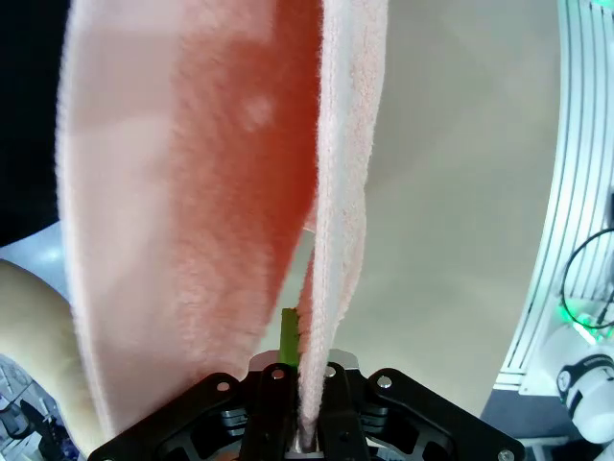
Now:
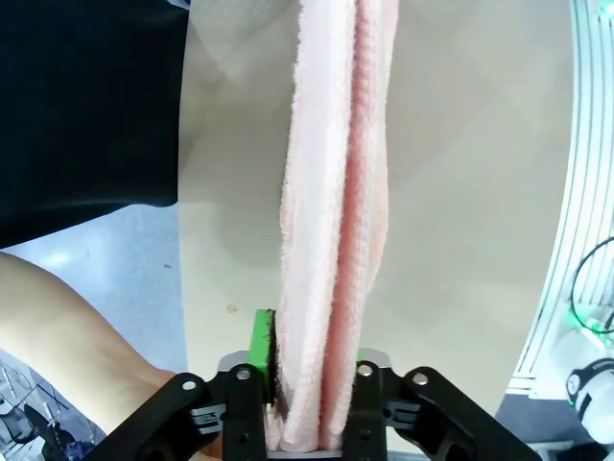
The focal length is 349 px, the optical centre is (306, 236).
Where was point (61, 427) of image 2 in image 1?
[58, 423]
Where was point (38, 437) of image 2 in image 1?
[35, 432]
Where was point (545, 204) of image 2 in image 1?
[532, 194]
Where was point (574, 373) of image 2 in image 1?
[564, 369]
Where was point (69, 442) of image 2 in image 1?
[65, 437]
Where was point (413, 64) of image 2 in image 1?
[394, 53]
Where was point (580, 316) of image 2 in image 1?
[572, 310]
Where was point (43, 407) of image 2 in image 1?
[39, 403]
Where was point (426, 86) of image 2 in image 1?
[408, 75]
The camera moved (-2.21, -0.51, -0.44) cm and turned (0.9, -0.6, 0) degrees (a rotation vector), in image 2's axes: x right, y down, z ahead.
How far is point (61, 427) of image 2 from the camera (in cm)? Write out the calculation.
Same point in image 1: (58, 423)
Lens distortion: too large to triangulate
Depth ≈ 244.7 cm
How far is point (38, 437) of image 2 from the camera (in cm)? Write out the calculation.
Same point in image 1: (35, 432)
Lens distortion: too large to triangulate
Depth ≈ 193.0 cm
